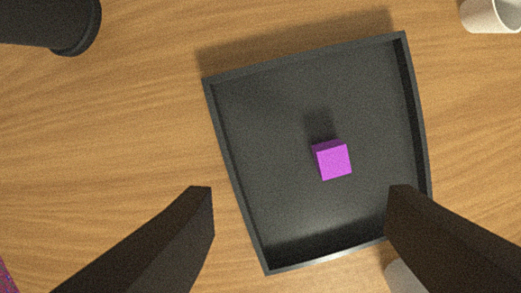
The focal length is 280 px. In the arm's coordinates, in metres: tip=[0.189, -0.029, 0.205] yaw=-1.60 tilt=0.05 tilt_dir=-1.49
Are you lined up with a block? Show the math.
Block: pixel (331, 159)
Where the gripper would land: (277, 132)
Error right in the image ~ 0.053 m
Error up in the image ~ -0.021 m
Image right, in the arm's axes = (cos(yaw), sin(yaw)) = (cos(-1.60), sin(-1.60)) = (-0.029, -1.000)
Image up, in the arm's axes = (-sin(yaw), cos(yaw)) = (1.000, -0.029)
Move = error right * image right + error up * image up = 0.053 * (-0.029, -1.000) + (-0.021) * (1.000, -0.029) = (-0.023, -0.052) m
Target = tip + move = (0.189, -0.029) + (-0.023, -0.052) = (0.166, -0.081) m
Distance to move = sqrt((-0.023)**2 + (-0.052)**2) = 0.057 m
Lined up (within 0.02 m)? 0.057 >= 0.02, so no
